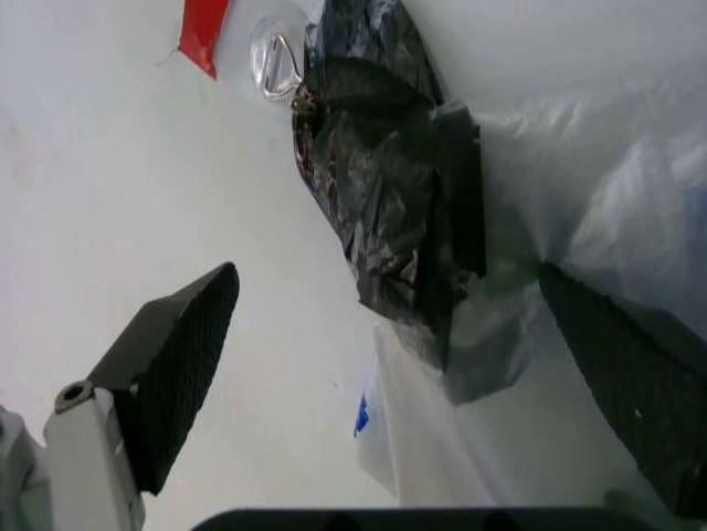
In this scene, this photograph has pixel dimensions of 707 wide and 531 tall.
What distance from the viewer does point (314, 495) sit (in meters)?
0.306

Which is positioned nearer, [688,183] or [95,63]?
[688,183]

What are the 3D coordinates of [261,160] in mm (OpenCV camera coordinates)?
(-50, -44, 196)

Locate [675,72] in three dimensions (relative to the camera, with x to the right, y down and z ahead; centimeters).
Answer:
(9.4, -4.2, 10.2)

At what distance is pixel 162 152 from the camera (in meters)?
0.227

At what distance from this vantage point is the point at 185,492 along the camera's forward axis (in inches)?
17.04

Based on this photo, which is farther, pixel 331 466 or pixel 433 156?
pixel 331 466

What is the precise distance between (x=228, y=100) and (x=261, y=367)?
147 mm

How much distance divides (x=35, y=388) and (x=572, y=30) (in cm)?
74.1

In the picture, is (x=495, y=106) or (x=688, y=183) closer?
(x=688, y=183)

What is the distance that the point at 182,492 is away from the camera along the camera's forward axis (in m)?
0.435

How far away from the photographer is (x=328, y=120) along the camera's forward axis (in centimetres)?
14.3

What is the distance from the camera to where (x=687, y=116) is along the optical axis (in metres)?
0.095

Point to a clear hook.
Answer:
[277, 60]

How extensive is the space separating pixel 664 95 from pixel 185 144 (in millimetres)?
223

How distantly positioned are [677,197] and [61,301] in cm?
49.7

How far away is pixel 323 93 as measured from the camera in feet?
0.489

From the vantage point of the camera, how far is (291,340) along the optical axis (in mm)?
242
